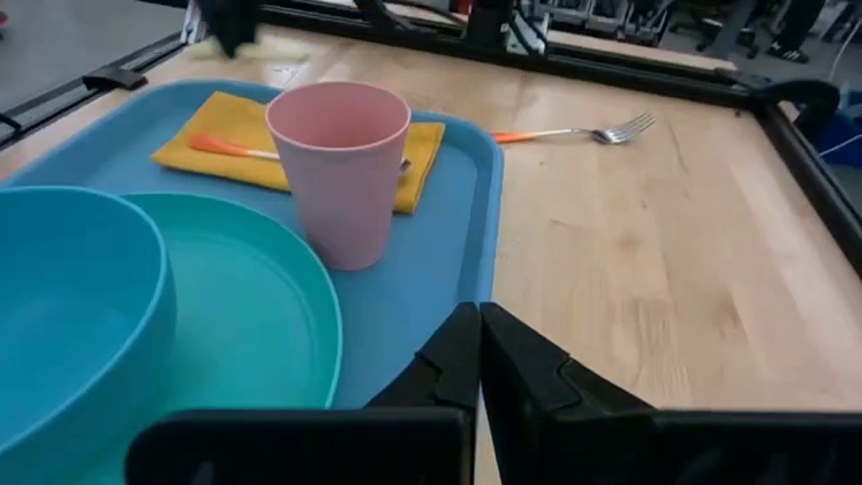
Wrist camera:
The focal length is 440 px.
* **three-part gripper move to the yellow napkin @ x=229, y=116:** 20.7 centimeters left; 2.6 centimeters up; 34.2 centimeters forward
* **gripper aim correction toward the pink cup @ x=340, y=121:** 7.2 centimeters left; 3.2 centimeters up
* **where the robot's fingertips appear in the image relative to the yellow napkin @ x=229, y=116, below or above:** below
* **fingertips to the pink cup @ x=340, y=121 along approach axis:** 20.5 centimeters
